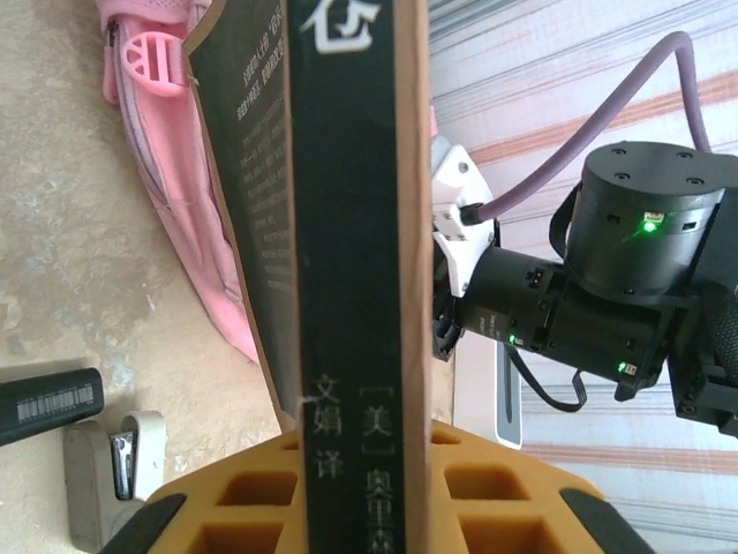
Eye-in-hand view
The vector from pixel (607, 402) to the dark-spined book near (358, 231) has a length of 0.81 m.
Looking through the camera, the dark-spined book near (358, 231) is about 0.05 m away.
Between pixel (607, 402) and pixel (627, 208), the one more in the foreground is pixel (627, 208).
